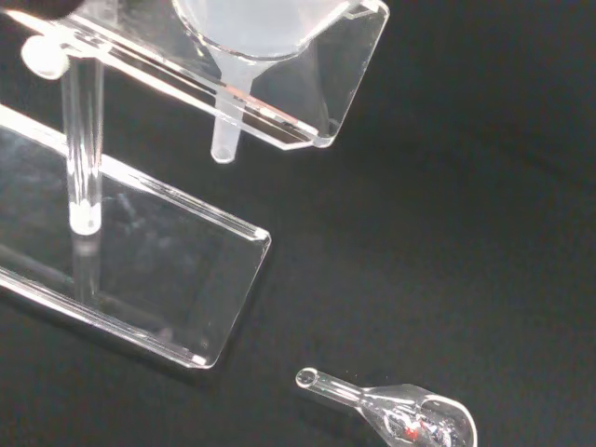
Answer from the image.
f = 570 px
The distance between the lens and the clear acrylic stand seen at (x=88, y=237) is 12.8 in.
